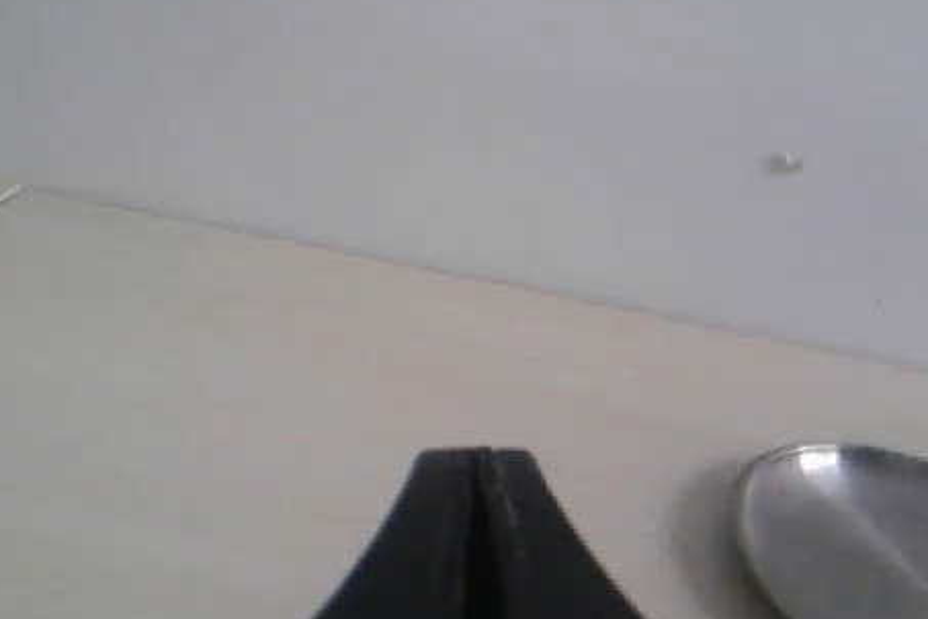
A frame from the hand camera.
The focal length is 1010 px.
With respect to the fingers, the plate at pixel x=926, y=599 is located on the right.
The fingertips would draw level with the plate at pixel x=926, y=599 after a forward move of 289 mm.
